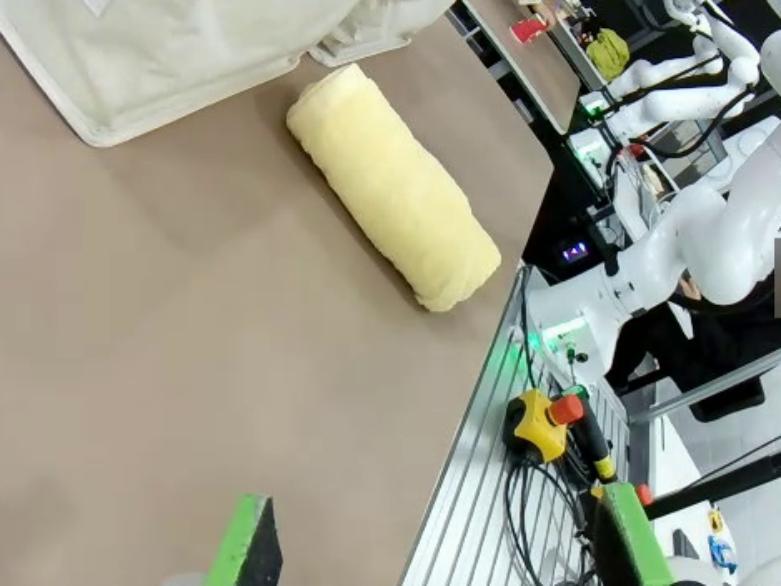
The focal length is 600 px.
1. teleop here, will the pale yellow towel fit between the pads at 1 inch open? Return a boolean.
False
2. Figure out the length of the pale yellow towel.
8.2 inches.
